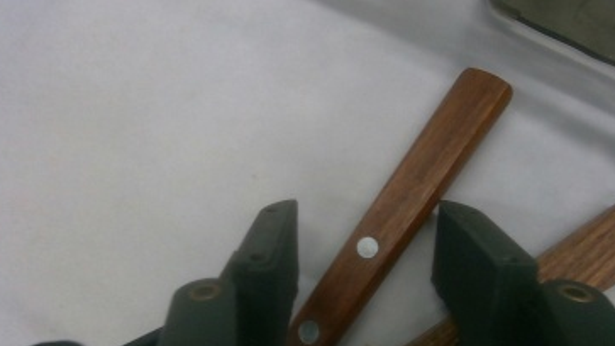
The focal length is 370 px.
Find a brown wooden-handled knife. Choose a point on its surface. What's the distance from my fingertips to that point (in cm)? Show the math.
Where the fingertips would meet: at (362, 223), depth ~ 11.2 cm
Brown wooden-handled knife: at (466, 112), depth ~ 10.5 cm
Forward = object depth - fingertip depth = 10.5 - 11.2 = -0.7 cm
Right of the fingertips ~ 2.9 cm
Down from the fingertips ~ -3.2 cm
Straight-line distance = sqrt(forward**2 + right**2 + down**2) = sqrt((-0.7)**2 + 2.9**2 + (-3.2)**2) = 4.4 cm
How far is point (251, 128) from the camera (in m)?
0.122
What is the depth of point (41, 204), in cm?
12.5
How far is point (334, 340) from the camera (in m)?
0.099
